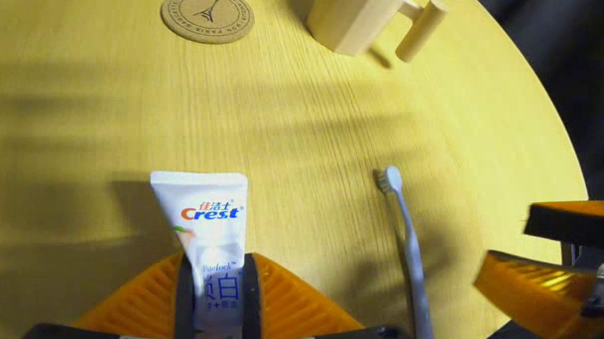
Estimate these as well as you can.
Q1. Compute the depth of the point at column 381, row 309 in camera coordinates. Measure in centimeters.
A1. 22.1

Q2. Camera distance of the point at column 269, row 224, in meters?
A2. 0.213

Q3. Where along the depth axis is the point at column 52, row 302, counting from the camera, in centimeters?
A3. 13.4

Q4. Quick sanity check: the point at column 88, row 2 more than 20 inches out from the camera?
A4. No

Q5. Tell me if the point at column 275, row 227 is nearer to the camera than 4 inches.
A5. No

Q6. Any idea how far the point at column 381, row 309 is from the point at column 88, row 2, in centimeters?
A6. 40.4

